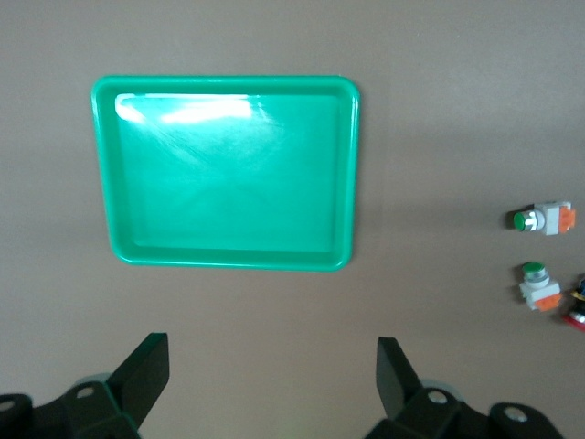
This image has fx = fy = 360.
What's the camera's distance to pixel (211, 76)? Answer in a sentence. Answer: Pixel (211, 76) sits 16.9 inches from the camera.
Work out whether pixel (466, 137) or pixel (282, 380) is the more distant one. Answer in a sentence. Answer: In this photo, of pixel (466, 137) and pixel (282, 380), the more distant one is pixel (282, 380).
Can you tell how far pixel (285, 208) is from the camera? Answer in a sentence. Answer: Pixel (285, 208) is at a depth of 19.5 inches.
